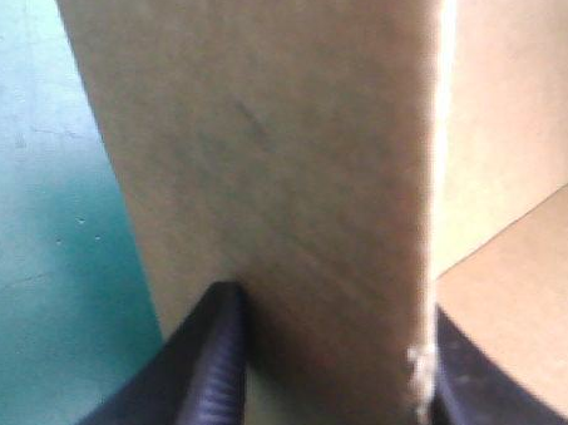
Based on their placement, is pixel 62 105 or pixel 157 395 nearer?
pixel 157 395

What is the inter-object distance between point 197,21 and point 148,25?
17 mm

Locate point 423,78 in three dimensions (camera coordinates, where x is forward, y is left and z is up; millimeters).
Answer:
(63, -14, 14)

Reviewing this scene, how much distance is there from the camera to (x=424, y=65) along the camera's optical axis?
0.205 ft

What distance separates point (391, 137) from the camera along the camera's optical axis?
6.9 centimetres

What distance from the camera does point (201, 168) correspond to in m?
0.109

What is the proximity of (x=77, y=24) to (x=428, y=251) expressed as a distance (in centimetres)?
9.2

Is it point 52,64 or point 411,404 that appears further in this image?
point 52,64

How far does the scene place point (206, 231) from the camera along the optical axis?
11.9 centimetres

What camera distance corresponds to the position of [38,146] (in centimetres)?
29.9

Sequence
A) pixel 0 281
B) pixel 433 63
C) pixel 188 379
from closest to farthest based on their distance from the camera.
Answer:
1. pixel 433 63
2. pixel 188 379
3. pixel 0 281

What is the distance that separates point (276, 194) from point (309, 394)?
0.129 feet

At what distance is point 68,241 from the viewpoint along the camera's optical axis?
0.300m

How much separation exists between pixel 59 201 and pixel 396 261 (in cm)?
25.4

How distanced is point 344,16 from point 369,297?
0.123ft

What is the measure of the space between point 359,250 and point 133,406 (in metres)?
0.034

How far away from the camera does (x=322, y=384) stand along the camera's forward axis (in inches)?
4.13

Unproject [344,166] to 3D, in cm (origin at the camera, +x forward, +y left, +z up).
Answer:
(7.7, -0.8, 0.6)

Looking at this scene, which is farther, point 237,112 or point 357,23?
point 237,112

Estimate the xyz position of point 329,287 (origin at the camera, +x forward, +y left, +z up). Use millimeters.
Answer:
(91, -7, -11)

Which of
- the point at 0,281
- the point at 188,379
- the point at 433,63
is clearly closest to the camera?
the point at 433,63

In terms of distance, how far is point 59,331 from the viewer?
0.962 feet

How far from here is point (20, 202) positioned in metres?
0.294
